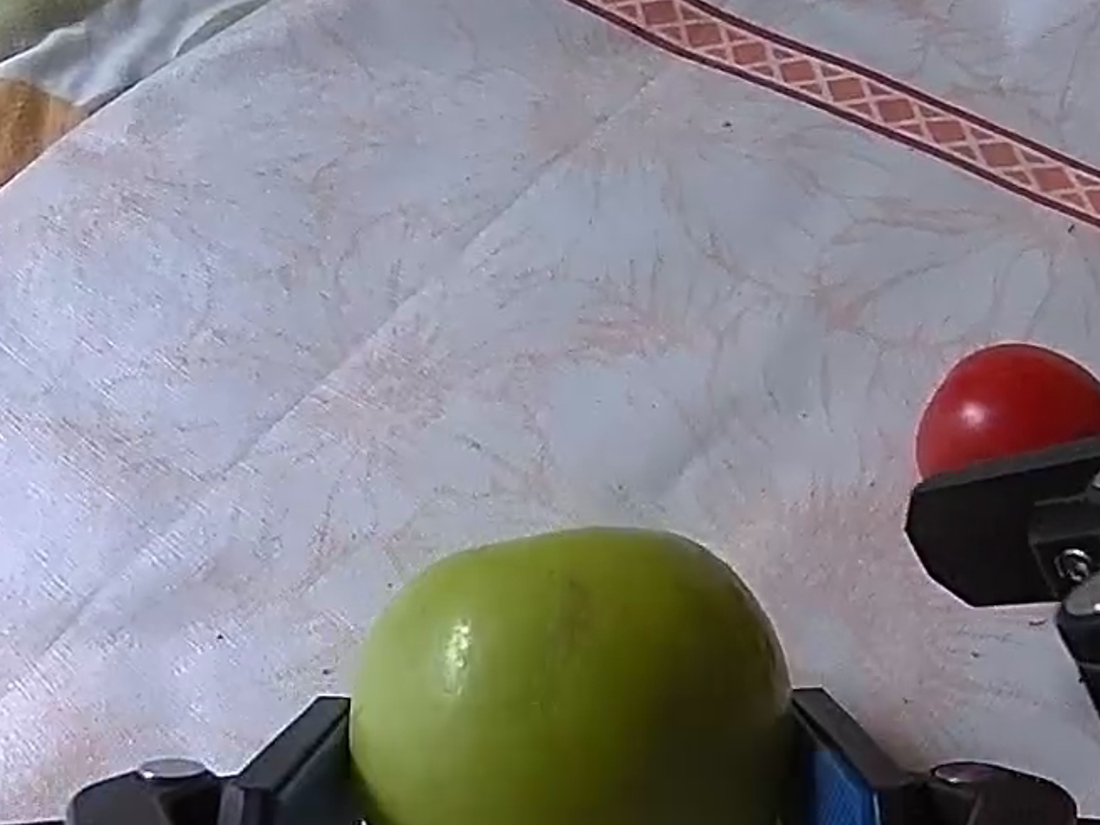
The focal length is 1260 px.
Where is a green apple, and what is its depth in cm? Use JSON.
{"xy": [569, 710], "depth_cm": 11.9}
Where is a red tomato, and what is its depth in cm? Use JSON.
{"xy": [1015, 399], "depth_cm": 17.1}
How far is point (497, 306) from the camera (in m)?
0.231
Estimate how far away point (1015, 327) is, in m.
0.211
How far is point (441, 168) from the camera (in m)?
0.259
